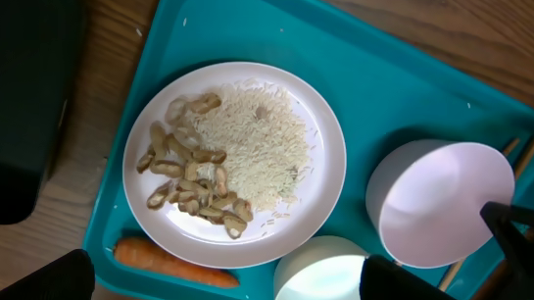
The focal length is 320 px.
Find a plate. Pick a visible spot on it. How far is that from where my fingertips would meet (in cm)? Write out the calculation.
Where the fingertips would meet: at (224, 267), depth ≈ 9.5 cm
Plate: at (195, 240), depth ≈ 29.6 cm
Forward = object depth - fingertip depth = 29.6 - 9.5 = 20.1 cm
Right of the fingertips ≈ -2.9 cm
Down from the fingertips ≈ 4.6 cm
Straight-line distance = √(forward² + right² + down²) = √(20.1² + (-2.9)² + 4.6²) = 20.8 cm
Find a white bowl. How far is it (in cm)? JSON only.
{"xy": [437, 178], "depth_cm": 30.2}
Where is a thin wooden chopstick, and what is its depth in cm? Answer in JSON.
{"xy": [448, 277], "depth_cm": 35.3}
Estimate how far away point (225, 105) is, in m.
0.256
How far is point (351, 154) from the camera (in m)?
0.291
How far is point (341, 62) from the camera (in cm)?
26.1
